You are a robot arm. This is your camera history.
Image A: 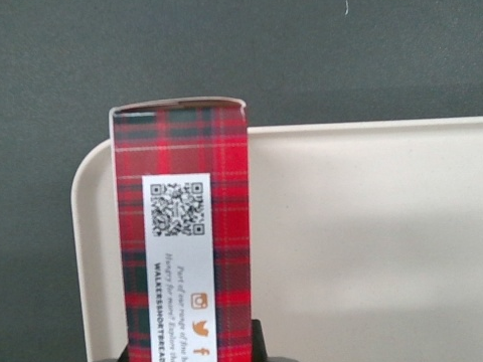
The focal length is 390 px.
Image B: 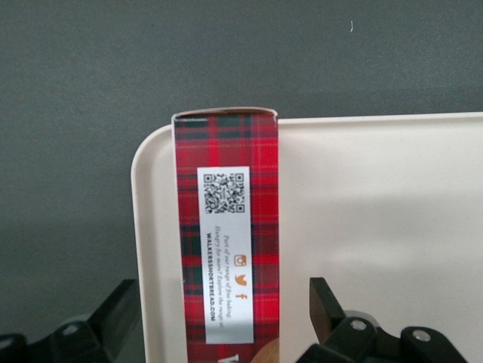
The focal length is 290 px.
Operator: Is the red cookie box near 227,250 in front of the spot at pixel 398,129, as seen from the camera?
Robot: Yes
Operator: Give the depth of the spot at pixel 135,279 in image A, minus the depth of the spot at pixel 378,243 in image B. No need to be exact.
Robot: -4 in
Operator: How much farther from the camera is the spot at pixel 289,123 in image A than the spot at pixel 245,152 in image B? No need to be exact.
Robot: 3 in
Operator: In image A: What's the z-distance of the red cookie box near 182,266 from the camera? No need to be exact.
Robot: ~4 in
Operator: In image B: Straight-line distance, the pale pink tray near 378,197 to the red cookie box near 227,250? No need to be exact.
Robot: ~5 in
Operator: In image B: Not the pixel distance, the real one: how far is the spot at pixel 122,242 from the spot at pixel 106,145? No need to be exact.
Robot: ~3 in
